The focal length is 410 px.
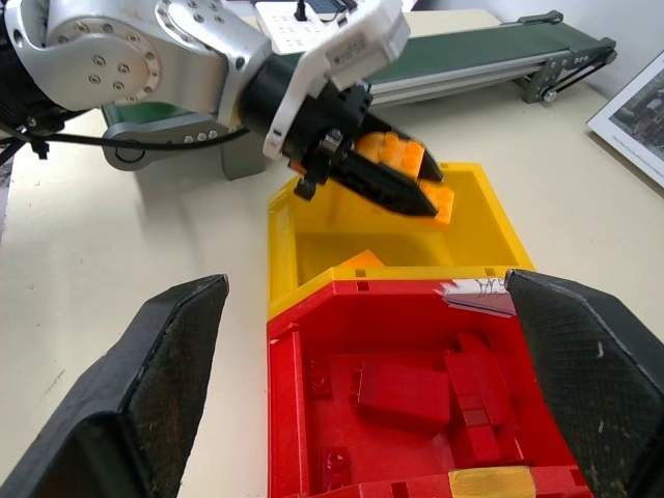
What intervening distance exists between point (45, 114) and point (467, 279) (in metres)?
0.273

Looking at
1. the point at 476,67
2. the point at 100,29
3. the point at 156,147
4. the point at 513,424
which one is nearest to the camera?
the point at 100,29

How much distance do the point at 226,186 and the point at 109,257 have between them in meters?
0.125

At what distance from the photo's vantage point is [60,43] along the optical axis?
0.682 ft

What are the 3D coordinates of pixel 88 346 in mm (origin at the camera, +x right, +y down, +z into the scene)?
(-170, 69, 287)

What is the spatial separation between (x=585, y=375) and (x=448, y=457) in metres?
0.214

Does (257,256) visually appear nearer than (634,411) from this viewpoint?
No

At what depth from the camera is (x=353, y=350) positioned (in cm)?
28.4

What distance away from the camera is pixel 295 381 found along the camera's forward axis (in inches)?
9.05

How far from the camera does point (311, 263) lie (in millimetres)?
344

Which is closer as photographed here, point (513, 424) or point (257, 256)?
point (513, 424)

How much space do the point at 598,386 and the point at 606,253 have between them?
41.5cm

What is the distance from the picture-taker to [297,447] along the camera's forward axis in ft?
0.679

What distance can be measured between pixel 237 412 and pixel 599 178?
50.0 cm

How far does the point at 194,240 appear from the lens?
1.170 feet

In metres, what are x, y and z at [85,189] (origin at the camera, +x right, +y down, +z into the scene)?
(-0.230, -0.057, 0.383)

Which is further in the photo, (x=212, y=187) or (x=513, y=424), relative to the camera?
(x=212, y=187)

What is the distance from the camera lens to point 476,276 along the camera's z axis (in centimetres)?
25.2

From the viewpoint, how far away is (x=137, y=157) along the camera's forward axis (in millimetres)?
343

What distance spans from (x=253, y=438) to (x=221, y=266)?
141 mm

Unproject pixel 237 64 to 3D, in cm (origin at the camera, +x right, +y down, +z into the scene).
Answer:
(-5.1, -10.4, 22.9)

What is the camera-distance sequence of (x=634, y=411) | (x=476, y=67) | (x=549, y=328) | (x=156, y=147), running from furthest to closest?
(x=476, y=67) > (x=156, y=147) > (x=549, y=328) > (x=634, y=411)

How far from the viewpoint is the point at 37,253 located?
0.332m
